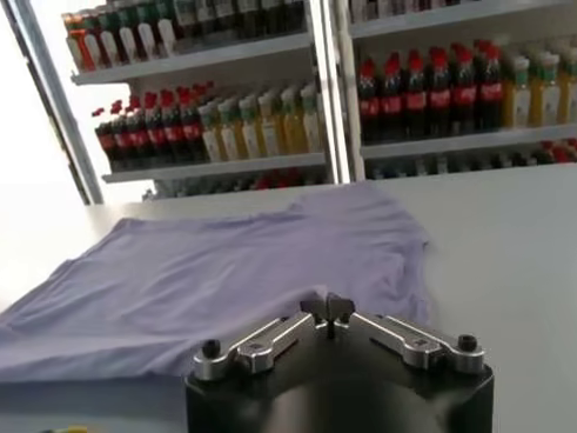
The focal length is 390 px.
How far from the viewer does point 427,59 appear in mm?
1239

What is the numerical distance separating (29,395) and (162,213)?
45.0cm

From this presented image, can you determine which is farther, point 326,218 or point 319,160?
point 319,160

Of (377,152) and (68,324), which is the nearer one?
(68,324)

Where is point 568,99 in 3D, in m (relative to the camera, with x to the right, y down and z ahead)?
(0.777, -0.325, 1.025)

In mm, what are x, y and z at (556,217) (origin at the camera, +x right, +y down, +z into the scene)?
(369, 1, 508)

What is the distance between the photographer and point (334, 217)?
2.095 feet

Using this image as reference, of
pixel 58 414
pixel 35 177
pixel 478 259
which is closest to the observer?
pixel 58 414

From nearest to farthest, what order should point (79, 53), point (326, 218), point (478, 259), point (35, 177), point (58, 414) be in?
1. point (58, 414)
2. point (478, 259)
3. point (326, 218)
4. point (79, 53)
5. point (35, 177)

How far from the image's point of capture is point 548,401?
0.906 feet

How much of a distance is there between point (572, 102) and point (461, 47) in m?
0.362

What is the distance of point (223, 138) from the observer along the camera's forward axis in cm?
135.7

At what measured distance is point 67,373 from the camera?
1.206 feet

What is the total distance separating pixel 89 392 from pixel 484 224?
1.674ft

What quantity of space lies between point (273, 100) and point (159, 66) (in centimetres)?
39.1

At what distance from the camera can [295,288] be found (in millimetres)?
456

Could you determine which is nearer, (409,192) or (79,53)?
(409,192)

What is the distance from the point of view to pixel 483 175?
677mm

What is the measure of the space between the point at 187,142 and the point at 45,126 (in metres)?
1.384

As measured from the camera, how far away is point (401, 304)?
0.403 meters

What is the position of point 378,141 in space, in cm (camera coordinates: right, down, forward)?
(29.0, -23.7, 122.8)

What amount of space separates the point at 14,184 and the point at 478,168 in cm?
267.6

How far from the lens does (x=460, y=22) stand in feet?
4.281
